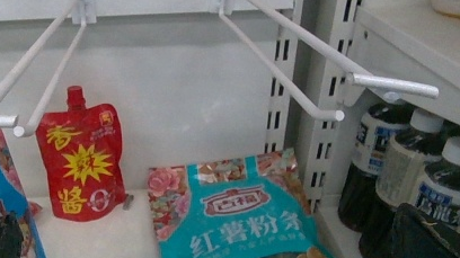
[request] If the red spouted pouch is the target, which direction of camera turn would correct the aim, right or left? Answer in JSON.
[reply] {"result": "left"}
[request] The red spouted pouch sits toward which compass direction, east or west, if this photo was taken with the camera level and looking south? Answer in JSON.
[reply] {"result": "east"}
